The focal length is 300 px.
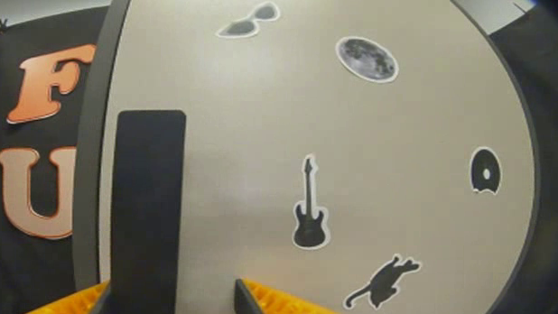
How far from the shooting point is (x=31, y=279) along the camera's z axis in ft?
1.81

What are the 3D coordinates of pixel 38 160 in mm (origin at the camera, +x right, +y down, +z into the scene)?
(-699, 0, 630)

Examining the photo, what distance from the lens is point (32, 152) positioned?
626 mm

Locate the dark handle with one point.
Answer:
(146, 220)

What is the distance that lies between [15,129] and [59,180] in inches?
10.37

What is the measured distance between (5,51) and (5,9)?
1074 mm

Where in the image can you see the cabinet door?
[320,202]

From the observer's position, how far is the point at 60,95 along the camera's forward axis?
691mm

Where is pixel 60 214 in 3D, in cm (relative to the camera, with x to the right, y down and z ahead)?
(-61.5, 18.9, 63.2)

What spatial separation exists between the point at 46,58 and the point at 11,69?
0.15 m

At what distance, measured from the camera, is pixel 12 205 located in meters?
0.57

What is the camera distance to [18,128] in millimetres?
618

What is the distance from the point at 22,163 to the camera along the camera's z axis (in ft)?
1.99

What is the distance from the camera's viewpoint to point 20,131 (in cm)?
62.0

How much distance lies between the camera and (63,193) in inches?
25.37

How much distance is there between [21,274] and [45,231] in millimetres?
199
